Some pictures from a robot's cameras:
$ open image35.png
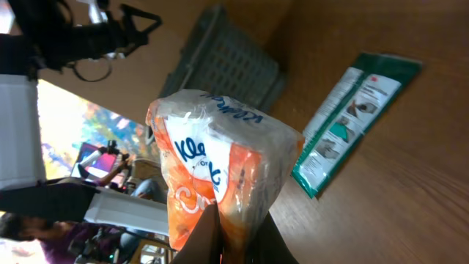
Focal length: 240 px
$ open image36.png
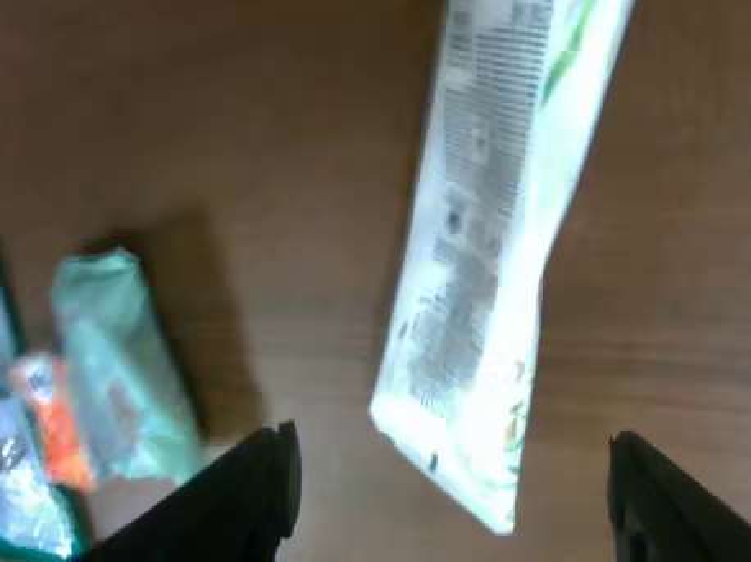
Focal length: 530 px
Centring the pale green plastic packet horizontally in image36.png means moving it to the right.
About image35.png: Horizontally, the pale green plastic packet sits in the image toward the right.
